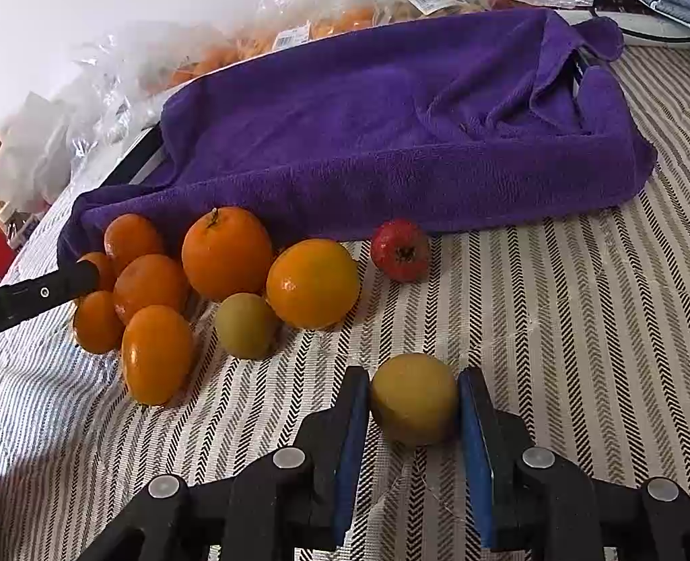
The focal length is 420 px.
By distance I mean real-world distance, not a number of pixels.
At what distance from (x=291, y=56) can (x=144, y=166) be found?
0.16 meters

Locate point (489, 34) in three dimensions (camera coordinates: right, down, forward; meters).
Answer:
(0.102, -0.187, 0.259)

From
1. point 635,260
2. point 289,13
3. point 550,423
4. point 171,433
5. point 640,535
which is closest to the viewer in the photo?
point 640,535

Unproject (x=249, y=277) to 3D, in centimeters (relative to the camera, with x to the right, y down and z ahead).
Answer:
(-4.1, -0.1, 17.4)

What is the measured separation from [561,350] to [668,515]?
0.08 m

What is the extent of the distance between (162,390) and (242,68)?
0.31 metres

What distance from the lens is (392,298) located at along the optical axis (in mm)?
159

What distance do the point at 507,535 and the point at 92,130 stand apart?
0.49m

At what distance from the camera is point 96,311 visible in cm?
18.6

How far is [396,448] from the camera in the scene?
0.387 feet

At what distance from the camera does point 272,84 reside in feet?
1.11

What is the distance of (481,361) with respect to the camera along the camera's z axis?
0.13 meters

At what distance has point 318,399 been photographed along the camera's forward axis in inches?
5.51

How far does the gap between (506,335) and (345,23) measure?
1.200 feet

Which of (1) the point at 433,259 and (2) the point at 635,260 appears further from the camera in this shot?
(1) the point at 433,259

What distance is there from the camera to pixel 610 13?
0.24 m

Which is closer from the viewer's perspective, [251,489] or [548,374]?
[251,489]

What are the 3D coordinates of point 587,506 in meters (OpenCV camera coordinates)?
(0.041, 0.040, 0.056)

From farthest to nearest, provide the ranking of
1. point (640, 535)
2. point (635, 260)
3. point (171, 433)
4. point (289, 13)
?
point (289, 13) → point (171, 433) → point (635, 260) → point (640, 535)

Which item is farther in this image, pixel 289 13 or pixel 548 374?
pixel 289 13

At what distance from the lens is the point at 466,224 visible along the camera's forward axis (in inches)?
6.39

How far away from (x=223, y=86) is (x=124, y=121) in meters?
0.14

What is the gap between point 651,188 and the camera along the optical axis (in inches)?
5.78
